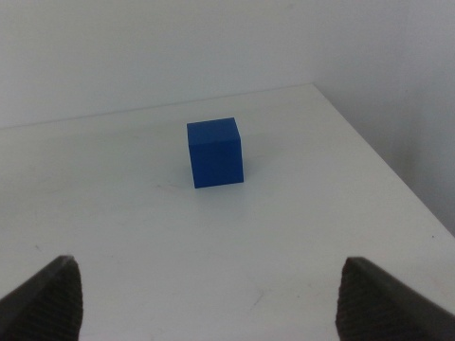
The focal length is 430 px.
(1) Looking at the gripper, is the blue cube seen at (214,140) off to its left or its right?
Solution: right
(2) How far in the gripper's pointing direction does the blue cube seen at (214,140) lie beyond the fingertips? Use inches. Just the number.
Solution: 11.6
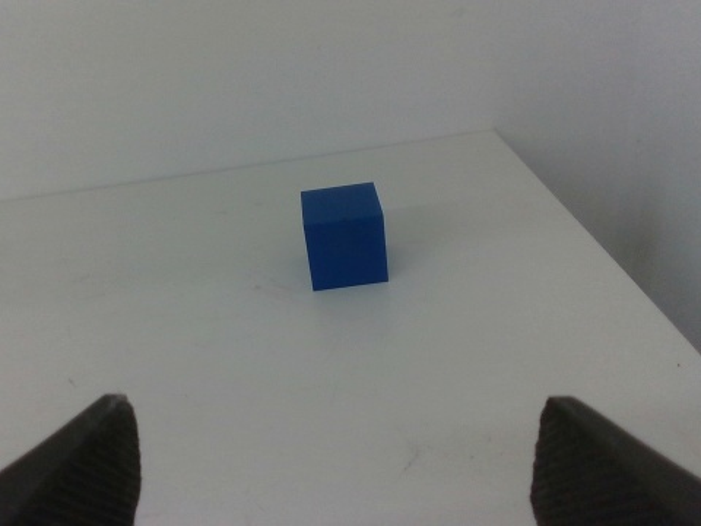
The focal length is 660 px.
(3) Looking at the gripper, is the blue cube seen at (343,221) off to its left or its right?
Solution: right
(4) How far in the gripper's pointing direction does the blue cube seen at (343,221) lie beyond the fingertips? Use inches. Just the number.
Solution: 11.4
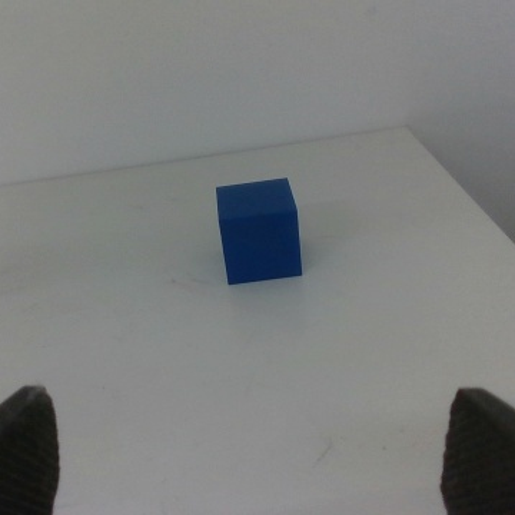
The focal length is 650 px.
(5) Looking at the gripper, is the blue cube seen at (258,212) off to its left or its right?
Solution: right
(6) How far in the gripper's pointing direction does the blue cube seen at (258,212) lie beyond the fingertips? Use inches. Just the number.
Solution: 11.6
